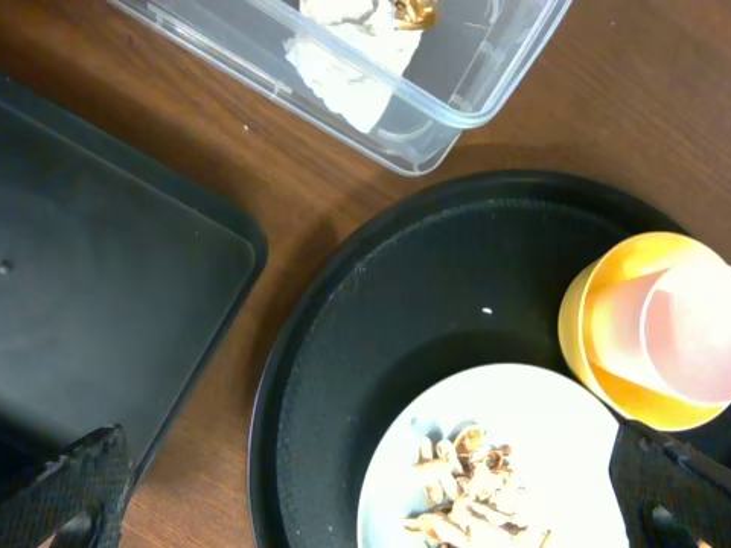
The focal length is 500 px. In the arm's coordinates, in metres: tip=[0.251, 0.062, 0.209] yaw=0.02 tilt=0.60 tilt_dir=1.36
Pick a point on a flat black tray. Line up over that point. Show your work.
Flat black tray: pixel (40, 274)
Going straight down, the gripper lands at: (317, 373)
Offset right in the image ≈ -0.165 m
Offset up in the image ≈ 0.056 m
Image right, in the arm's axes = (cos(yaw), sin(yaw)) = (cos(0.02), sin(0.02)) = (1.000, 0.020)
Image up, in the arm's axes = (-sin(yaw), cos(yaw)) = (-0.020, 1.000)
Move = offset right × image right + offset up × image up = -0.165 × (1.000, 0.020) + 0.056 × (-0.020, 1.000) = (-0.166, 0.053) m
Goal = tip + move = (0.251, 0.062) + (-0.166, 0.053) = (0.085, 0.115) m
Length of the move = √((-0.166)² + 0.053²) = 0.174 m
Lined up to begin with (within 0.02 m)? 0.174 ≥ 0.02, so no
